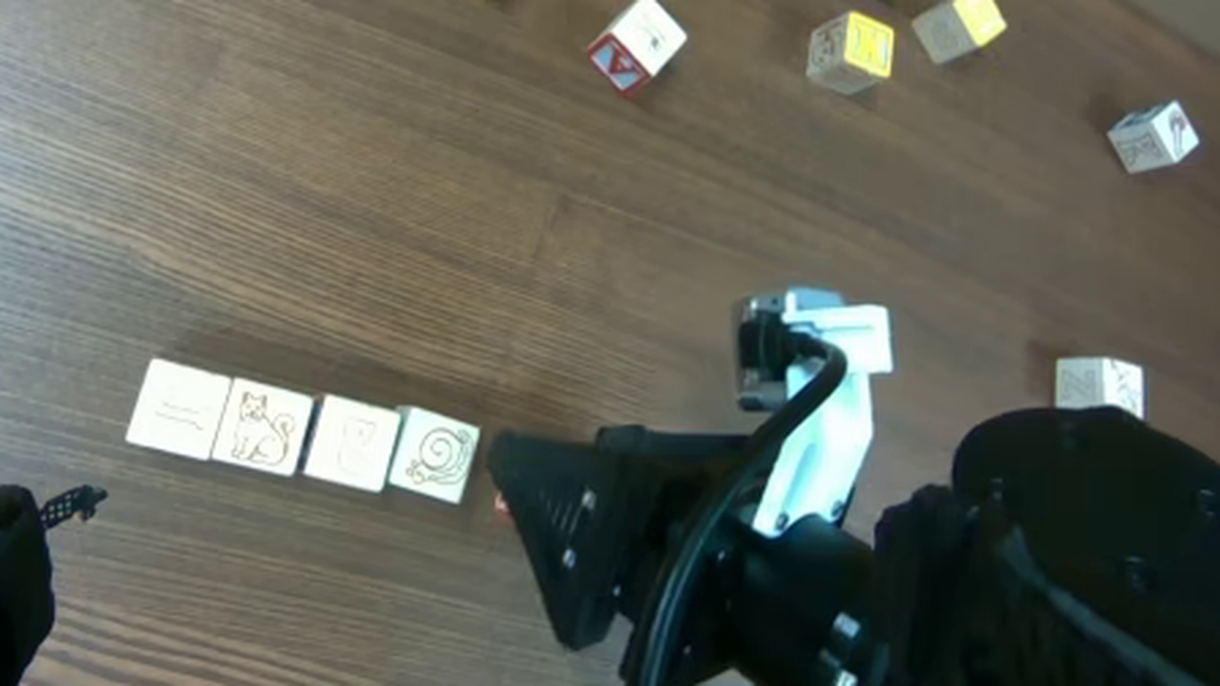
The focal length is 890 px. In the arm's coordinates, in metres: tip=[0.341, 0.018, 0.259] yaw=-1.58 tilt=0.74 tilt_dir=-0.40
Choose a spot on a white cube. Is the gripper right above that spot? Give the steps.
White cube: at (439, 439)
Going straight down, the gripper lands at: (260, 447)
Error right in the image: about 0.067 m
Error up in the image: about 0.003 m
Image right, in the arm's axes = (cos(yaw), sin(yaw)) = (cos(-1.58), sin(-1.58)) = (-0.009, -1.000)
Image up, in the arm's axes = (-sin(yaw), cos(yaw)) = (1.000, -0.009)
Move = error right * image right + error up * image up = 0.067 * (-0.009, -1.000) + 0.003 * (1.000, -0.009) = (0.002, -0.067) m
Target = tip + move = (0.341, 0.018) + (0.002, -0.067) = (0.343, -0.049) m
Length of the move = sqrt(0.002^2 + (-0.067)^2) = 0.067 m
Lined up (within 0.02 m)? 0.067 >= 0.02, so no
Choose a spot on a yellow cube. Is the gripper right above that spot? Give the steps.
Yellow cube: at (851, 42)
Going straight down, the gripper lands at: (260, 447)
Error right in the image: about 0.283 m
Error up in the image: about 0.200 m
Image right, in the arm's axes = (cos(yaw), sin(yaw)) = (cos(-1.58), sin(-1.58)) = (-0.009, -1.000)
Image up, in the arm's axes = (-sin(yaw), cos(yaw)) = (1.000, -0.009)
Move = error right * image right + error up * image up = 0.283 * (-0.009, -1.000) + 0.200 * (1.000, -0.009) = (0.197, -0.285) m
Target = tip + move = (0.341, 0.018) + (0.197, -0.285) = (0.538, -0.267) m
Length of the move = sqrt(0.197^2 + (-0.285)^2) = 0.346 m
Lined up (within 0.02 m)? 0.346 >= 0.02, so no
